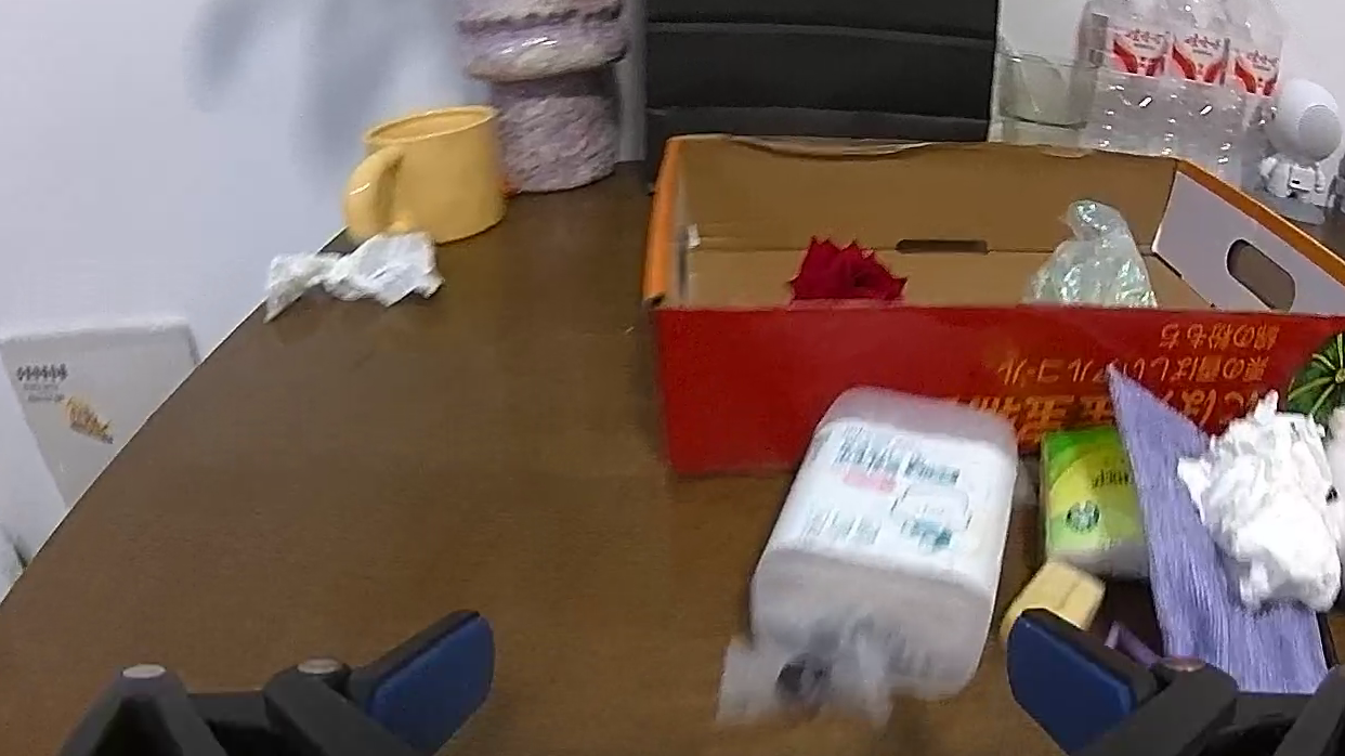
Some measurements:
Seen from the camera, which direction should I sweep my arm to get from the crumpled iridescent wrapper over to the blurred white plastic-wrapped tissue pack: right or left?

left

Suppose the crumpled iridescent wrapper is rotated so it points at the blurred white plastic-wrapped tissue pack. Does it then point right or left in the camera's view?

left

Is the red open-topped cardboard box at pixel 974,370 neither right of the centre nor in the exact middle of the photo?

no

